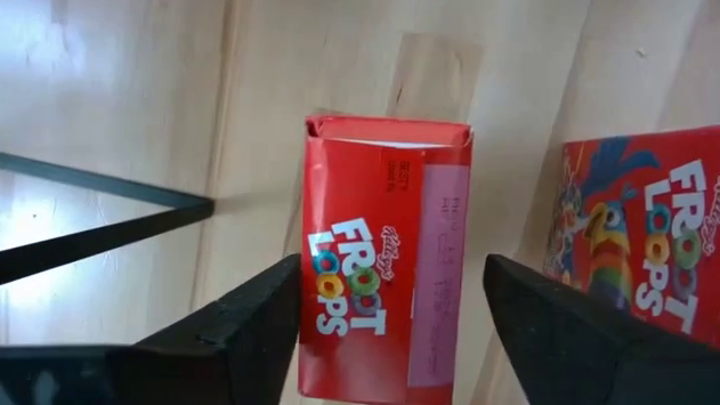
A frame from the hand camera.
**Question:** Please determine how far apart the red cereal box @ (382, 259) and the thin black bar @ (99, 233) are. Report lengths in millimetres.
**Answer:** It's about 126 mm.

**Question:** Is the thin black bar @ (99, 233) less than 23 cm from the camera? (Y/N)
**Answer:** Y

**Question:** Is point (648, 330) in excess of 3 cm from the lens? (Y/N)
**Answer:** Y

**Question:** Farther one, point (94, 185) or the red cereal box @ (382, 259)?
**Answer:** Point (94, 185) is farther.

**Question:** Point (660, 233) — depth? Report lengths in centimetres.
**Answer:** Estimated at 10.5 cm.

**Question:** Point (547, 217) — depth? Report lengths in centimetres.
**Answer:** I'd estimate 19.8 cm.

